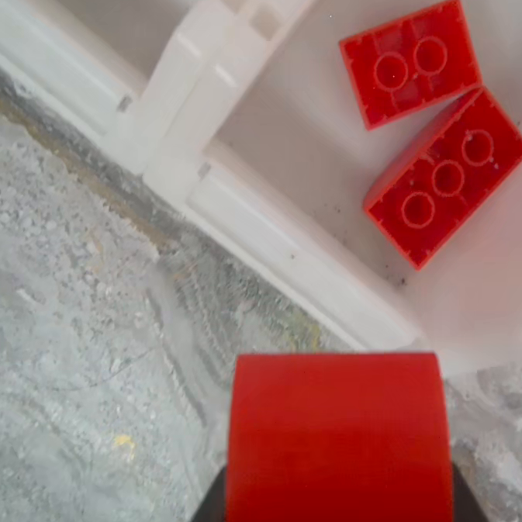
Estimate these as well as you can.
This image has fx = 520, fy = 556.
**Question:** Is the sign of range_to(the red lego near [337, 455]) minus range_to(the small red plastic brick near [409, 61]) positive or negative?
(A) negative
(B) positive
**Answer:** A

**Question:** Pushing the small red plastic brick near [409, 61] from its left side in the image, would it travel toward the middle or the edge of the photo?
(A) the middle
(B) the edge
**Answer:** B

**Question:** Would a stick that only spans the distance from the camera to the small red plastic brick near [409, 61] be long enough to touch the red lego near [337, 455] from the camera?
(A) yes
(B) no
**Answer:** A

